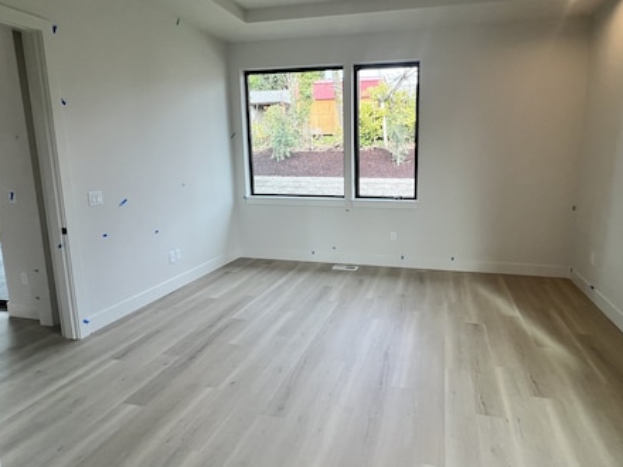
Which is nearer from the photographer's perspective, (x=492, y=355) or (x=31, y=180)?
(x=492, y=355)

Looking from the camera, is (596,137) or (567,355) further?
(596,137)

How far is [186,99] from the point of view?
164 inches

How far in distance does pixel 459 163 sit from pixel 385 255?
146 centimetres

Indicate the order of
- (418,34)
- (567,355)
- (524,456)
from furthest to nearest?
(418,34) > (567,355) > (524,456)

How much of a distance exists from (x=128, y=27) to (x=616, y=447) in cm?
457

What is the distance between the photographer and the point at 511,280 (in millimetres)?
3934

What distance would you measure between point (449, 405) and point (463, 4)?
342cm

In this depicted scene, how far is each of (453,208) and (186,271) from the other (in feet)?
10.4

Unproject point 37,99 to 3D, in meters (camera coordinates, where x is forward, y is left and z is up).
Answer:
(2.95, 1.95, 0.99)

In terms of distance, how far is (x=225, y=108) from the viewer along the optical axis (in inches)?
192

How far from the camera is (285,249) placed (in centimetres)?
518

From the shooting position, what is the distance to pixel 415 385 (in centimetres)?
235

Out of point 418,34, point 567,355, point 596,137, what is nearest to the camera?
point 567,355

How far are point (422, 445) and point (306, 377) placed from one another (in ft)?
2.94

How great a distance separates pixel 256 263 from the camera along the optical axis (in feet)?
16.7

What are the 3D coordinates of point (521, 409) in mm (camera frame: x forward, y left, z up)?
(2025, -1217, -1009)

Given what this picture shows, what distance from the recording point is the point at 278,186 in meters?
5.11

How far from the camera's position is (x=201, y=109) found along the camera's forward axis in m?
4.43

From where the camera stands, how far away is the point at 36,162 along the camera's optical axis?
3.24 metres

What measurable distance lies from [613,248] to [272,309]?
3.12 metres

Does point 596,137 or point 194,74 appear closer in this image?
point 596,137

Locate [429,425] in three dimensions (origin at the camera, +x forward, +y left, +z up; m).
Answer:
(2.00, -0.66, -1.04)
